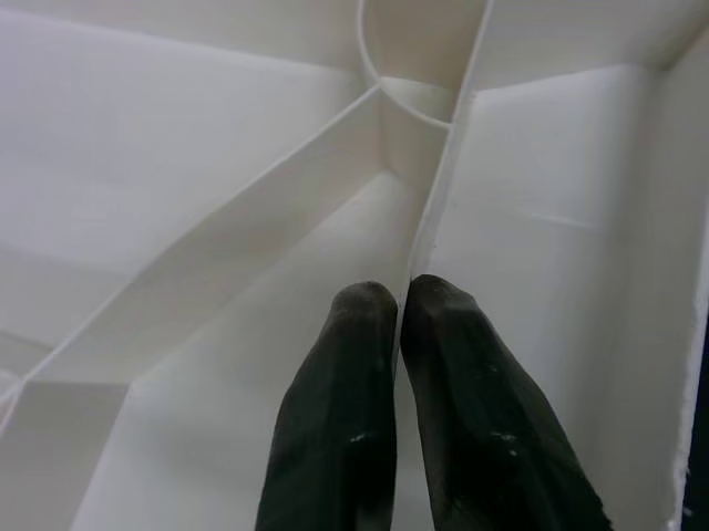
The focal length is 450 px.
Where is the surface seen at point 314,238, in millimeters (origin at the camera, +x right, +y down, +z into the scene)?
(-15, -8, 145)

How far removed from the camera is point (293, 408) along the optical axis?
2.56 inches

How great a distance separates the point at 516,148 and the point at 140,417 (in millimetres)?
147

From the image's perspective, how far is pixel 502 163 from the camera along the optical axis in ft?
0.47

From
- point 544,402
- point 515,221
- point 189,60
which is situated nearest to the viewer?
point 544,402

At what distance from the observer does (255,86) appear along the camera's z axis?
0.18 metres

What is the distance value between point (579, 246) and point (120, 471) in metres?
0.16

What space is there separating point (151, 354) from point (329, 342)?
0.305ft

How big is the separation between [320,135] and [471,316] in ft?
0.25

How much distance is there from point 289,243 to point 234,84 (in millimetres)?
81

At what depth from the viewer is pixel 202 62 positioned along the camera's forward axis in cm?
18.6

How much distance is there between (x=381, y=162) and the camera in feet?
0.48

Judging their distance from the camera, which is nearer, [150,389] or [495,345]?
[495,345]

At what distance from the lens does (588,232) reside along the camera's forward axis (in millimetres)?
133

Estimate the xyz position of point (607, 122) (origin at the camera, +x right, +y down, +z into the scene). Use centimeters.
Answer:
(7.9, -4.6, 14.4)

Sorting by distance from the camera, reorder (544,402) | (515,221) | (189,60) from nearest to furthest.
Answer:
(544,402), (515,221), (189,60)

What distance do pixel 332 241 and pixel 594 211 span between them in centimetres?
8.0

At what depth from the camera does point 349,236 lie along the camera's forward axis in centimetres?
14.5

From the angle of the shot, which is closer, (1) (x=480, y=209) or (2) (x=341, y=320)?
(2) (x=341, y=320)

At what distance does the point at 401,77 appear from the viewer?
15.2 cm

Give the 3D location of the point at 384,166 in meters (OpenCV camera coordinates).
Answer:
(0.008, -0.032, 0.148)

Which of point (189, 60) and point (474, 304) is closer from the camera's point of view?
point (474, 304)

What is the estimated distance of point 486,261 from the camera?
13.3cm
